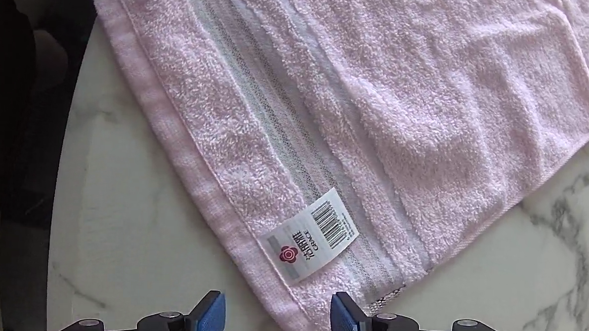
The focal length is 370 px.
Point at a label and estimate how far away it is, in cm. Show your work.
Position in the image: (320, 231)
Opposite edges: (275, 264), (348, 213)
Span in the image = √((348 − 275)² + (264 − 213)²) = 89 px
True span ≈ 4.7 cm
Distance = focal length × true span ÷ span in the image = 370 × 4.7 ÷ 89 = 19.5 cm
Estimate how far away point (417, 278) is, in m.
0.203
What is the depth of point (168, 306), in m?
0.181
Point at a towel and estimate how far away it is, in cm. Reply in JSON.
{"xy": [411, 49], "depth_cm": 19.0}
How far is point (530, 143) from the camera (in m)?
0.208
